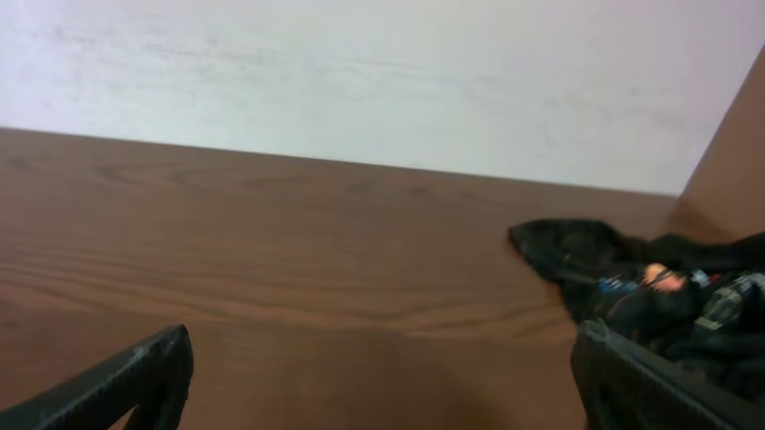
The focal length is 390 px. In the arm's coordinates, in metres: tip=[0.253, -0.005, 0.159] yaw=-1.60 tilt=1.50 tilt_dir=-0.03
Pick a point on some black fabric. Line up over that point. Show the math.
Black fabric: pixel (699, 324)
Where the gripper would land: below the picture
Offset right in the picture: about 0.304 m
Offset up in the picture: about 0.197 m
Picture right, in the arm's axes = (cos(yaw), sin(yaw)) = (cos(-1.60), sin(-1.60)) = (-0.029, -1.000)
Picture up, in the arm's axes = (-sin(yaw), cos(yaw)) = (1.000, -0.029)
Move = offset right * picture right + offset up * picture up = 0.304 * (-0.029, -1.000) + 0.197 * (1.000, -0.029) = (0.188, -0.310) m
New position = tip + move = (0.253, -0.005) + (0.188, -0.310) = (0.441, -0.315) m
Distance to move = sqrt(0.188^2 + (-0.310)^2) = 0.363 m
Already lined up (within 0.02 m)? 0.363 >= 0.02, so no
